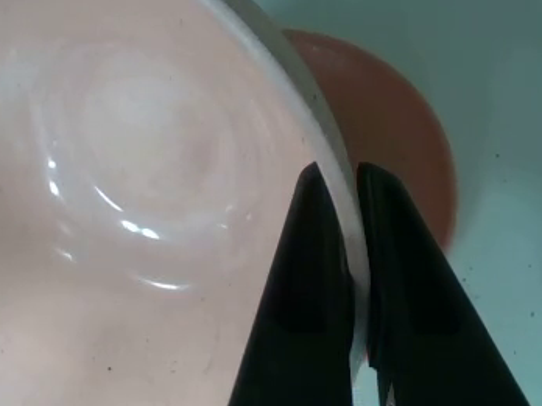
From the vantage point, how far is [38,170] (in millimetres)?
175

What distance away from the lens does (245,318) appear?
157 millimetres

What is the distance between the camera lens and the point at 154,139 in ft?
0.533

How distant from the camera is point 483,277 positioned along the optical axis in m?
0.196

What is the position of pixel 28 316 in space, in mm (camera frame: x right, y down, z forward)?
(-80, 38, 177)

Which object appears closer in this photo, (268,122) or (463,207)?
(268,122)

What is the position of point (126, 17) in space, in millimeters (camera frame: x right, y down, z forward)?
(-39, -50, 140)

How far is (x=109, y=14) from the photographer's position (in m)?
0.141

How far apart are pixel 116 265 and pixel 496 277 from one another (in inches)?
5.59

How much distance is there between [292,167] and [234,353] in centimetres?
6.1

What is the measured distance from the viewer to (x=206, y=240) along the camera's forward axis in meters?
0.169

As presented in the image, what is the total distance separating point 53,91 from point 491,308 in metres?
0.170

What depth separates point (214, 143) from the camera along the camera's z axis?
0.508ft

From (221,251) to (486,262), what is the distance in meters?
0.107

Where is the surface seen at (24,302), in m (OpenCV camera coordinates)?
(-0.082, 0.033, 0.178)

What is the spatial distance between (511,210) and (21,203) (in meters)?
0.188

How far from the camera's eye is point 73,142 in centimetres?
17.0

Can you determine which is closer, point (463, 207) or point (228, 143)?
point (228, 143)

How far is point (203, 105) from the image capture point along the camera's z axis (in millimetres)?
150

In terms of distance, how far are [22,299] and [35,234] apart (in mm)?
22
